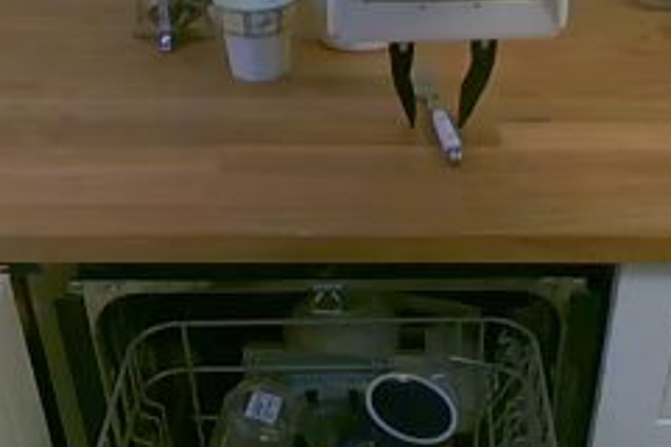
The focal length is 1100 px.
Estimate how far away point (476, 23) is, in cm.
91.4
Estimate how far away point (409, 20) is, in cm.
90.9
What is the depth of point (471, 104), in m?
0.989
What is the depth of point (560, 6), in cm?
90.1
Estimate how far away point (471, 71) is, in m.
0.960
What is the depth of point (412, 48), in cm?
93.9
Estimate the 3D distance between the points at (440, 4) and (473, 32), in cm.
4.0
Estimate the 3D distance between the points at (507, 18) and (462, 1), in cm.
4.2
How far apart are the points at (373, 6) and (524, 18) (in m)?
0.126
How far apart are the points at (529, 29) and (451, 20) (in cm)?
6.7
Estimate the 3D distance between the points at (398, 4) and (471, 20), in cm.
6.3
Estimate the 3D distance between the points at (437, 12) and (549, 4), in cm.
9.2
